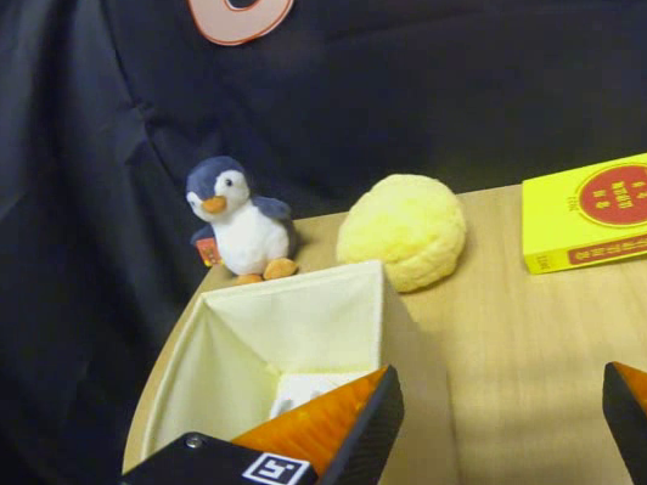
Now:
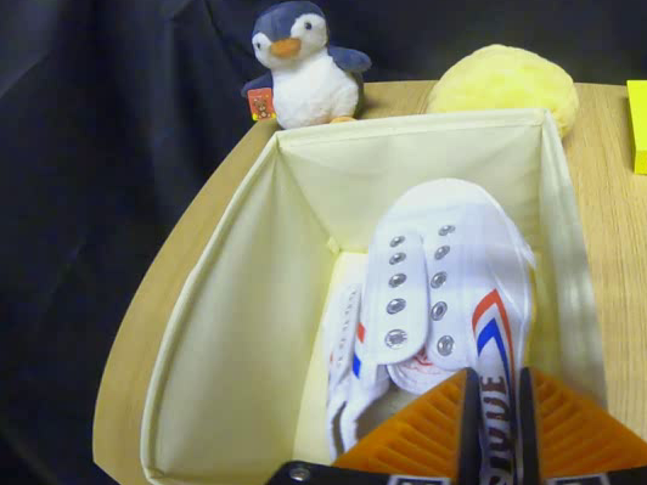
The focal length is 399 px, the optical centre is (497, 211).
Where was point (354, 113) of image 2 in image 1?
[288, 254]
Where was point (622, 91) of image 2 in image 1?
[519, 192]
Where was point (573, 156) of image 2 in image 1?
[469, 270]
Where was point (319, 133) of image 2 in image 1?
[231, 292]
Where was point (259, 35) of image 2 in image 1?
[191, 194]
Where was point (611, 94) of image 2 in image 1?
[513, 195]
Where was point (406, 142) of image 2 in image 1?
[289, 297]
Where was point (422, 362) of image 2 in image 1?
hidden
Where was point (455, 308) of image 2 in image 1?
hidden
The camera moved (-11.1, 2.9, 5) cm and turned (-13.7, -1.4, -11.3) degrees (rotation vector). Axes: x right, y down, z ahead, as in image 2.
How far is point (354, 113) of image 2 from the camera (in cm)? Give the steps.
Same point in image 1: (288, 254)
Lens distortion: too large to triangulate
Depth by eye ≈ 52.9 cm
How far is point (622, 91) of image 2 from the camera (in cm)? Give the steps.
Same point in image 1: (519, 192)
Lens distortion: too large to triangulate
Depth by eye ≈ 57.6 cm
